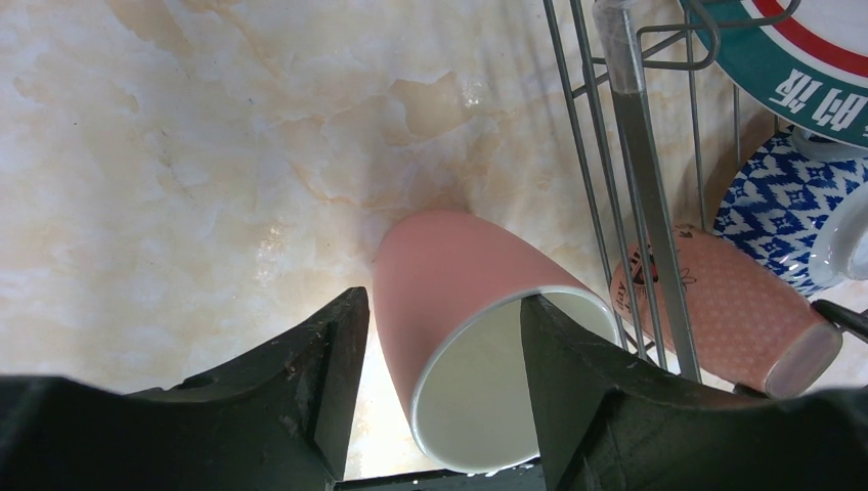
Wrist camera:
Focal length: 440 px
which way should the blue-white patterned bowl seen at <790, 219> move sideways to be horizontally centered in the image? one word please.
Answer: left
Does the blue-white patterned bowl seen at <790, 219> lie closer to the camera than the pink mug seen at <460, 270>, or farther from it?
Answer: farther
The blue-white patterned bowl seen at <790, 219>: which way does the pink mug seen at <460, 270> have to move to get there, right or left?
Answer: right
